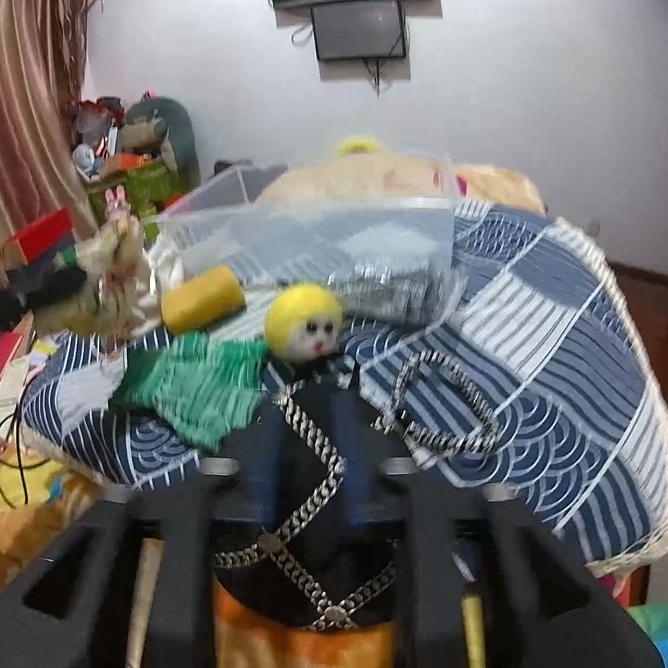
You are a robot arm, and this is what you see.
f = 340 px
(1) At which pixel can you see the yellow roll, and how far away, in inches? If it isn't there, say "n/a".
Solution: (201, 298), 10 inches
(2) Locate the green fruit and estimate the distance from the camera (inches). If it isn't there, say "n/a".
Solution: n/a
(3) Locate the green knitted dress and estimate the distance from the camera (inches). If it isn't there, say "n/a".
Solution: (204, 390), 7 inches
